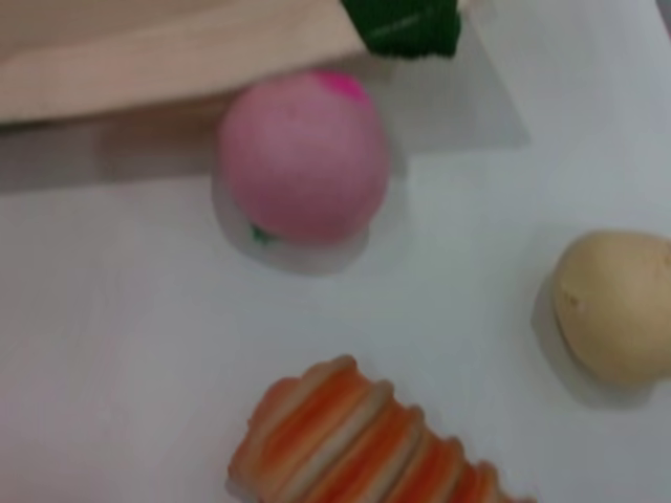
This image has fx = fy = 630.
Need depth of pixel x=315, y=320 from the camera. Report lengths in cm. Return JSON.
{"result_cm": 23.6}
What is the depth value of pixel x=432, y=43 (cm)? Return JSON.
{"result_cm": 22.2}
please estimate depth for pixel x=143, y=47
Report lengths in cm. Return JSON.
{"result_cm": 22.1}
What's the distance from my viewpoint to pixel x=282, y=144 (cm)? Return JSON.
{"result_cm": 20.3}
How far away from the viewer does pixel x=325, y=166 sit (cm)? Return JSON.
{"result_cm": 20.4}
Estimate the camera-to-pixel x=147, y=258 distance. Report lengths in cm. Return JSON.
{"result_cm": 22.8}
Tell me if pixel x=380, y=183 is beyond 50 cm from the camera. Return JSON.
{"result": false}
